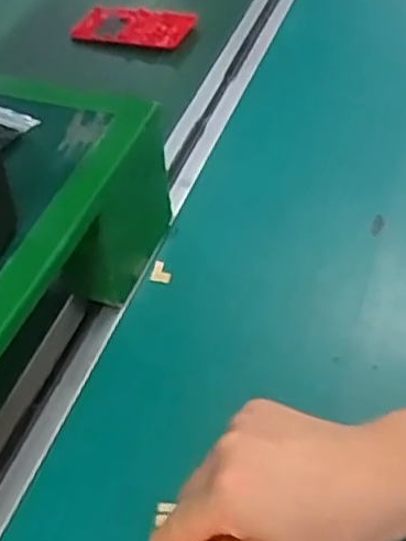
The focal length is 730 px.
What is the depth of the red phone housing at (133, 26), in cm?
76.1
